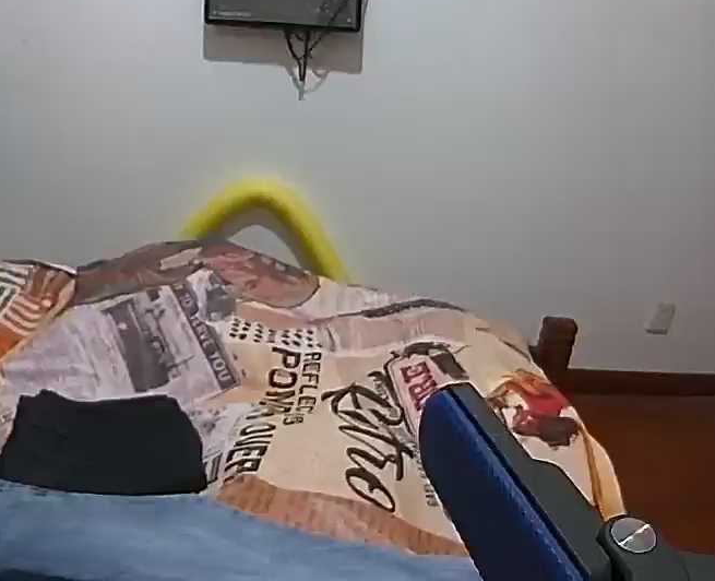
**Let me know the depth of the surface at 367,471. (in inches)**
I'd say 26.6 in.

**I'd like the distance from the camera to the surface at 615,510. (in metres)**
Roughly 0.680 m.

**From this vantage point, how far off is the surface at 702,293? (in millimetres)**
It's roughly 1959 mm from the lens.

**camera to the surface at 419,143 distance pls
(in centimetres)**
It's 176.3 cm away.

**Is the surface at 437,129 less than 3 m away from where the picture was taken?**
Yes.

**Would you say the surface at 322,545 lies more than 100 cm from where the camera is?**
No.

